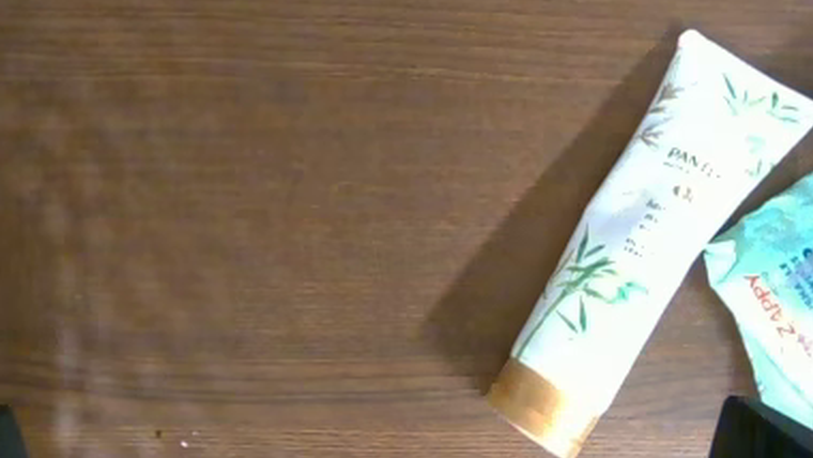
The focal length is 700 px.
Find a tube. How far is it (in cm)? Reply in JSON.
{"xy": [726, 120], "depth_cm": 33.0}
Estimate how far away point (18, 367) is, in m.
0.350
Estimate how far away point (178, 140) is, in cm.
35.4
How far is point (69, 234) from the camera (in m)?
0.352
